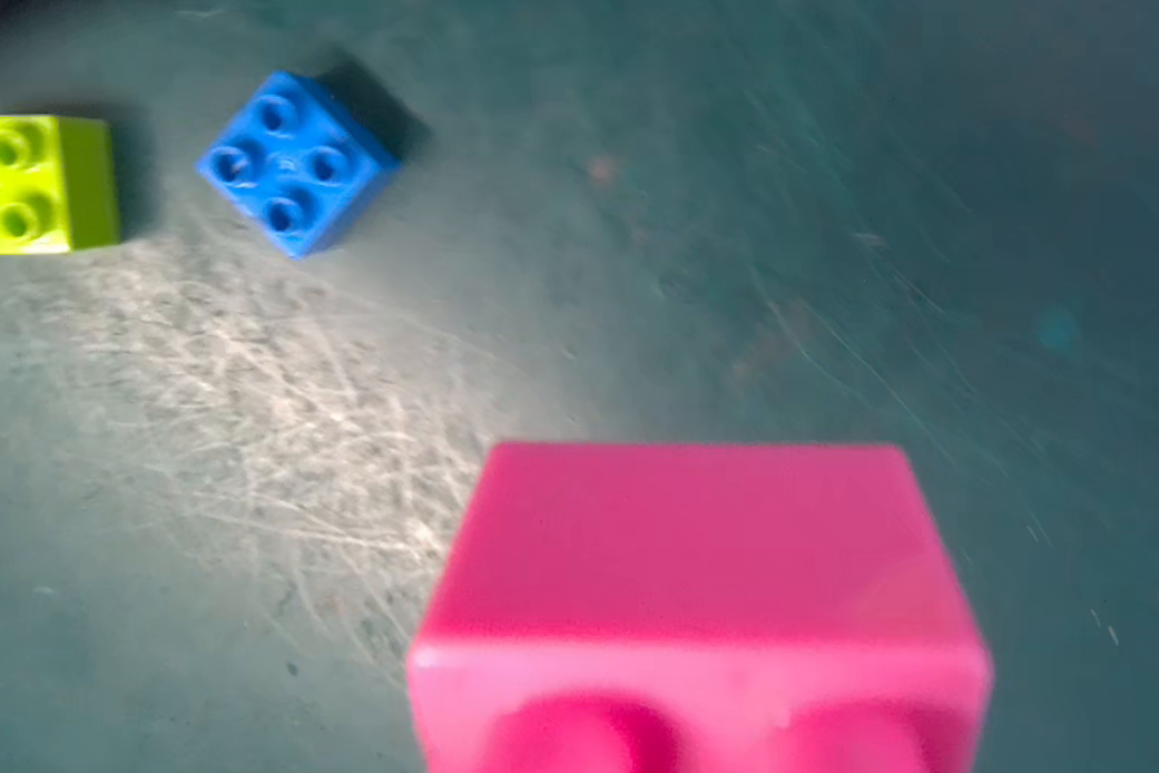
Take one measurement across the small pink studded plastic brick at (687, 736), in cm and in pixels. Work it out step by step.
True size ≈ 4.3 cm
Endpoints: (419, 736), (978, 736)
Size in pixels = 978 − 419 = 559 px
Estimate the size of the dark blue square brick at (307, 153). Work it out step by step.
True size ≈ 3.6 cm
Endpoints: (249, 215), (346, 113)
Size in pixels = √((346 − 249)² + (215 − 113)²) = 141 px
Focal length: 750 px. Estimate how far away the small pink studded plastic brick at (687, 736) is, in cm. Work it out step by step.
Depth = focal length × true size / size in pixels = 750 × 4.3 / 559 = 5.8 cm
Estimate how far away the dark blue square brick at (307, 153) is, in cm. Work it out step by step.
Depth = focal length × true size / size in pixels = 750 × 3.6 / 141 = 19.1 cm
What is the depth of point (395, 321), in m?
0.214
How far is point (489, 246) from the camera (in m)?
0.212
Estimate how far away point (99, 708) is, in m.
0.226
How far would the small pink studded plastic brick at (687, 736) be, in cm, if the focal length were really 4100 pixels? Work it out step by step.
Depth = focal length × true size / size in pixels = 4100 × 4.3 / 559 = 31.5 cm
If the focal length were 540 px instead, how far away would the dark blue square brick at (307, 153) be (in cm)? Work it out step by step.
Depth = focal length × true size / size in pixels = 540 × 3.6 / 141 = 13.8 cm
